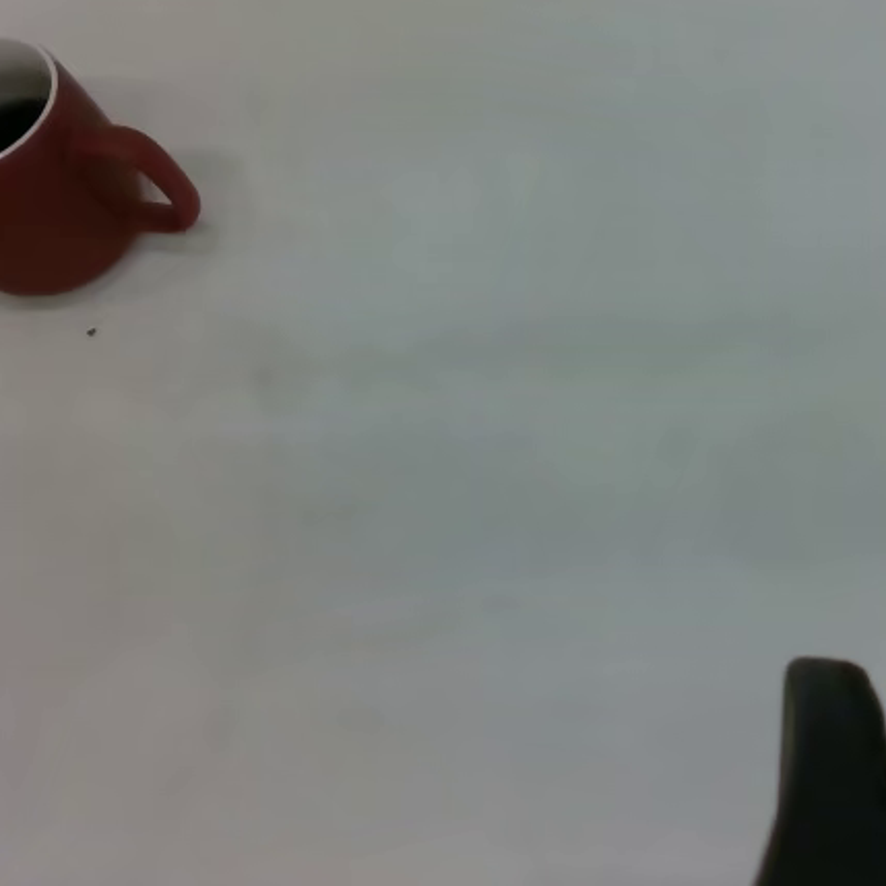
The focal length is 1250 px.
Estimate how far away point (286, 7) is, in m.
0.657
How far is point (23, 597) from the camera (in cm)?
50.5
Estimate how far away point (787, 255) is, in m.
0.571
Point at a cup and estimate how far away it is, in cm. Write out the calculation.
Location: (27, 205)
Edge pixels: (77, 81), (77, 288)
Span in the image = 288 - 81 = 207 px
Physical span: about 9.3 cm
Distance from the camera = focal length * physical span / span in the image = 1250 * 9.3 / 207 = 56.2 cm
